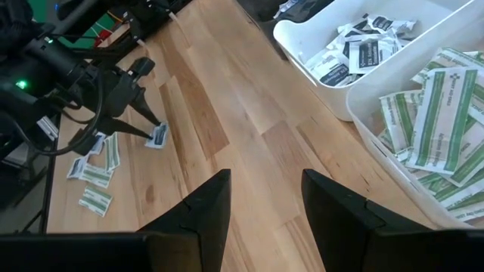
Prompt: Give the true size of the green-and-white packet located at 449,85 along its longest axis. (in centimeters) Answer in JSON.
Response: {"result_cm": 8.7}

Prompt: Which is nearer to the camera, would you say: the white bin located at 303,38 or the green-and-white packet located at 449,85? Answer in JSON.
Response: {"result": "green-and-white packet"}

